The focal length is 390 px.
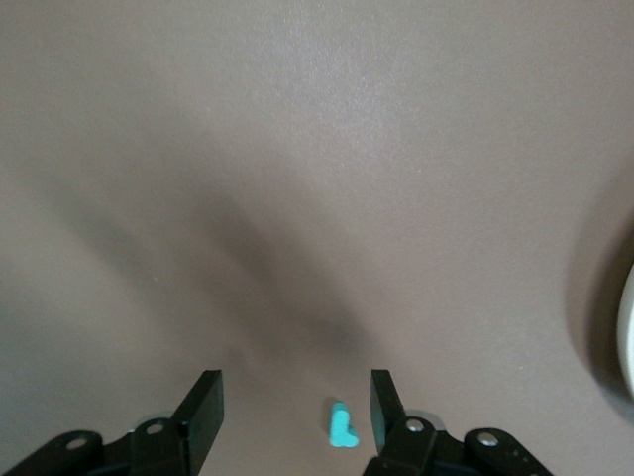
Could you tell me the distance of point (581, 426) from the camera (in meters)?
0.247

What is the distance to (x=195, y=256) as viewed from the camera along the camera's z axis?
0.661ft

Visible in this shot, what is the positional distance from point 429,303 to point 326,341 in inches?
2.46

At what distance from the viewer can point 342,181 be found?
0.198 m

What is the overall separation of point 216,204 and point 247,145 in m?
0.034

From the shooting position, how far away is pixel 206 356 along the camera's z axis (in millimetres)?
215

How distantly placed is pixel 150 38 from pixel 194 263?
0.109 meters

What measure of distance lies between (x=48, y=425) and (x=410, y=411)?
0.212 m

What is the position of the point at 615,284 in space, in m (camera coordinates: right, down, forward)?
(0.174, 0.025, 0.224)

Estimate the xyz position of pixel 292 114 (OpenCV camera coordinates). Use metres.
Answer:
(-0.013, -0.063, 0.189)

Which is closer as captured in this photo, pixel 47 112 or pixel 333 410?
pixel 47 112

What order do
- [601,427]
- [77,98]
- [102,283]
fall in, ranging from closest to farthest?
[77,98] → [102,283] → [601,427]

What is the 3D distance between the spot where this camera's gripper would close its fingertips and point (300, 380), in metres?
0.062

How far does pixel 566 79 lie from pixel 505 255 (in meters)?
0.095

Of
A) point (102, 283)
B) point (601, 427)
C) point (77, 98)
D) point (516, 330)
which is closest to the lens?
point (77, 98)

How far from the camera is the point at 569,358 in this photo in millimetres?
234

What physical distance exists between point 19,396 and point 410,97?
26.6 centimetres

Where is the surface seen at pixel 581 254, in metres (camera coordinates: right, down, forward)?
(0.150, 0.007, 0.218)

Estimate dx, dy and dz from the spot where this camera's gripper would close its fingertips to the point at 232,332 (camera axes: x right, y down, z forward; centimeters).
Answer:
(-3.8, -1.2, 4.9)

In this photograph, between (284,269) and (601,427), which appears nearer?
(284,269)

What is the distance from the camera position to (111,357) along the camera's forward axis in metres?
0.211

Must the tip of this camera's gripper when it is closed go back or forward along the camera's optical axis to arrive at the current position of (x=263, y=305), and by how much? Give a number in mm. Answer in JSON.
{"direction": "forward", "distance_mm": 47}

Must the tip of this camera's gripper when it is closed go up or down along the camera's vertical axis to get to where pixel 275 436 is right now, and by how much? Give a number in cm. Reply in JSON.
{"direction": "down", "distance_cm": 5.6}

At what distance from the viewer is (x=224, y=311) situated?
8.27 inches

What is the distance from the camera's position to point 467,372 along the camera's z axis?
0.231 m

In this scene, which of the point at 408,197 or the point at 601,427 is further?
the point at 601,427

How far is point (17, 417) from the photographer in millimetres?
216
